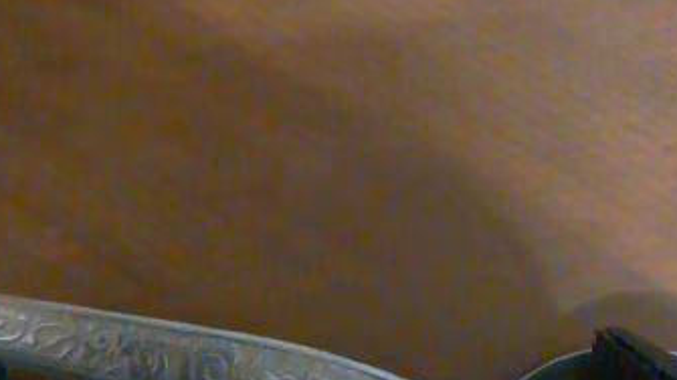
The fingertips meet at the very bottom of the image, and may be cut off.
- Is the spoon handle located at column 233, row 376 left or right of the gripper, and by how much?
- Looks like 0.9 cm left.
